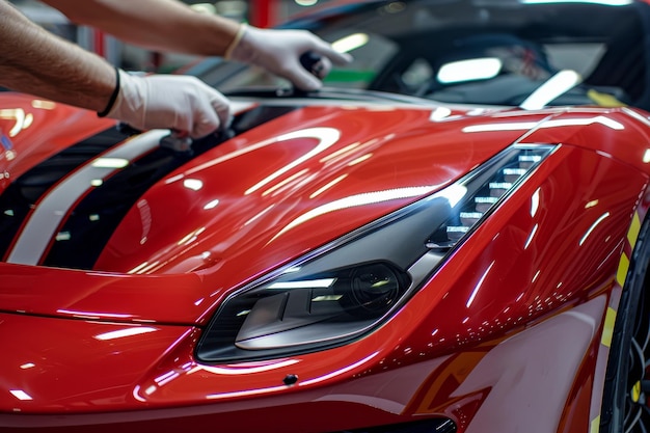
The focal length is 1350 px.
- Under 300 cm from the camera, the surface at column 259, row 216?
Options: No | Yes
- Yes
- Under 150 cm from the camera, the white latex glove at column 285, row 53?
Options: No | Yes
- No
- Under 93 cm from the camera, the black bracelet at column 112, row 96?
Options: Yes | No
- No
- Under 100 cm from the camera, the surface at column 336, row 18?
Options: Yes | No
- No
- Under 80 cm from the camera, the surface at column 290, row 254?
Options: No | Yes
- No
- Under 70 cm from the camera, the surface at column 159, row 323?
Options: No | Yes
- No
